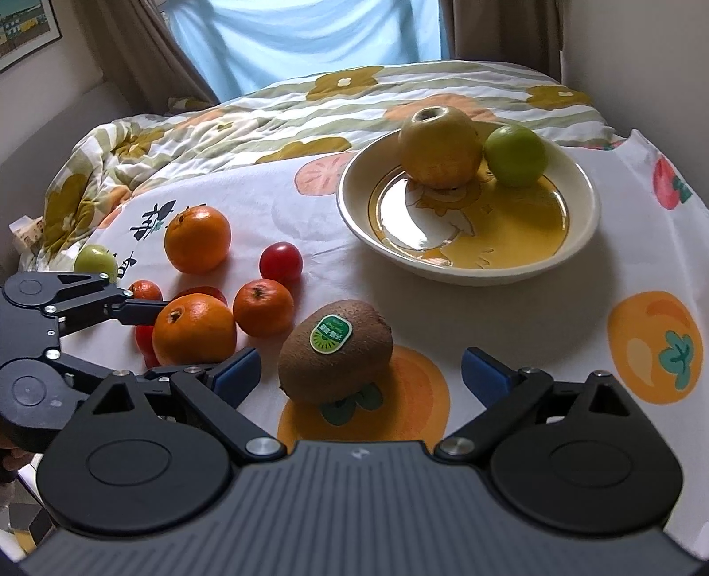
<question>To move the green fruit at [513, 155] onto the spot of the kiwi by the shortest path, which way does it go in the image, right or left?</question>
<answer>Left.</answer>
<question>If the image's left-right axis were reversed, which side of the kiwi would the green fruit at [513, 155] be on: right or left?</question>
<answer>Left.</answer>
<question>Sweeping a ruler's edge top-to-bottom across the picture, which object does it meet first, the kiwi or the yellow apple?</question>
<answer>The yellow apple.</answer>
